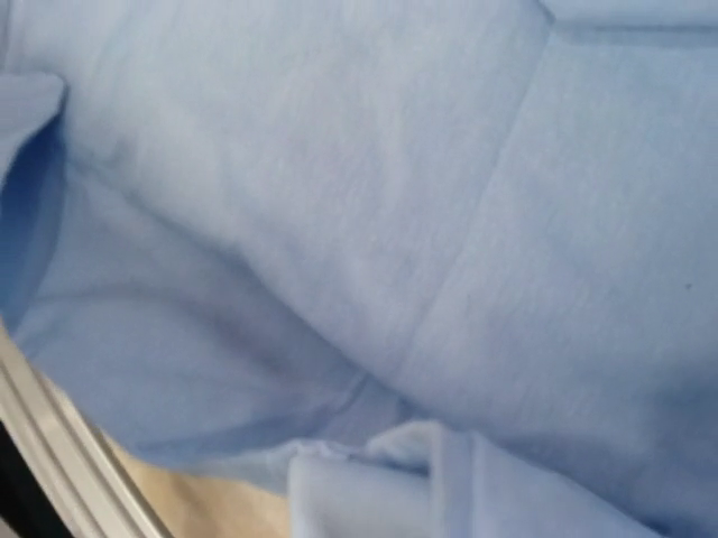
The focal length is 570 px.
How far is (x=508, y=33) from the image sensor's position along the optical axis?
15.6 cm

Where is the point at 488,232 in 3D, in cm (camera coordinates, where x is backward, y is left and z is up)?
(-16.3, -3.9, 1.1)

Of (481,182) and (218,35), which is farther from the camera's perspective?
(218,35)

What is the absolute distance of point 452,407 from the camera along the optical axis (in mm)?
172

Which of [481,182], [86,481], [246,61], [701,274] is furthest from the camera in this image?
[86,481]

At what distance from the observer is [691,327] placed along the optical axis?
0.135m

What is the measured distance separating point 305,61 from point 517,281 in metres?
0.106

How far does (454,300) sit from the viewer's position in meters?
0.169

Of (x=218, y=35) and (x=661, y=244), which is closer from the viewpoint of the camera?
(x=661, y=244)

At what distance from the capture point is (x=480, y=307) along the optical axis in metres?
0.165

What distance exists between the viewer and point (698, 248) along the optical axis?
133 millimetres

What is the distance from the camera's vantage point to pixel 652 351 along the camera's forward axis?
140 mm

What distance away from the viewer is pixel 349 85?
18.5cm

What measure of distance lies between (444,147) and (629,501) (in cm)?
11.5

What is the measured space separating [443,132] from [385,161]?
0.021 m

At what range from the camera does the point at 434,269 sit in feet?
0.566

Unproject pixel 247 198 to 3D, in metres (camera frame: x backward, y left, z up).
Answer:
(-0.212, 0.040, 0.026)

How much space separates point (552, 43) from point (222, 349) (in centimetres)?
16.2

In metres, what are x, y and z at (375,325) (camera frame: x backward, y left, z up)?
(-0.185, -0.007, -0.018)

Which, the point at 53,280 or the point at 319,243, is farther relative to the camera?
the point at 53,280

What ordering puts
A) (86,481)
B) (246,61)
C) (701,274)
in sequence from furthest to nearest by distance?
(86,481), (246,61), (701,274)

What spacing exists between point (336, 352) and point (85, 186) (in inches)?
6.54

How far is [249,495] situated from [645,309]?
16.5 cm
